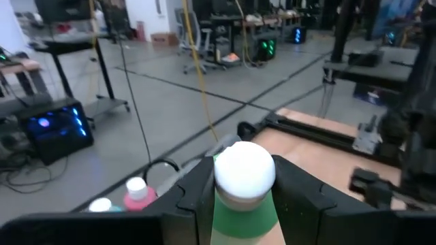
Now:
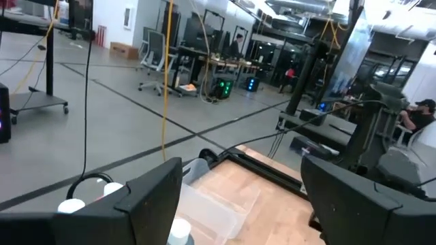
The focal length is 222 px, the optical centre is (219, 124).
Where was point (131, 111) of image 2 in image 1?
[182, 96]
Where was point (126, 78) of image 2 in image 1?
[171, 65]
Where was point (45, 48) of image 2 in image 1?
[96, 59]
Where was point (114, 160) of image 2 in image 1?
[175, 144]
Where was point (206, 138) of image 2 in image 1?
[258, 105]
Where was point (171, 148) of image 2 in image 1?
[221, 124]
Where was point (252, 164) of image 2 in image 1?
[295, 128]
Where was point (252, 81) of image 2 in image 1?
[298, 32]
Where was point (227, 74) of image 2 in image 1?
[268, 32]
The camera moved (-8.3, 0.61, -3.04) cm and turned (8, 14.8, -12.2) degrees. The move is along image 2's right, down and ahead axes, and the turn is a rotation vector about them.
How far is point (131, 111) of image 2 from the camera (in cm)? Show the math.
Same point in image 1: (182, 96)
Lens distortion: small
With the camera's turn undone = (182, 96) rotated by (-8, -14.8, 12.2) degrees = (124, 112)
Parallax in x = 124 - 131 = -7 px, too small to triangulate
Estimated depth ~ 324.9 cm
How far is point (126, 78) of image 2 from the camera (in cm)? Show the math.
Same point in image 1: (171, 65)
Lens distortion: small
With the camera's turn undone = (171, 65) rotated by (-8, -14.8, 12.2) degrees = (121, 78)
Parallax in x = 121 - 126 = -5 px, too small to triangulate
Estimated depth ~ 479.0 cm
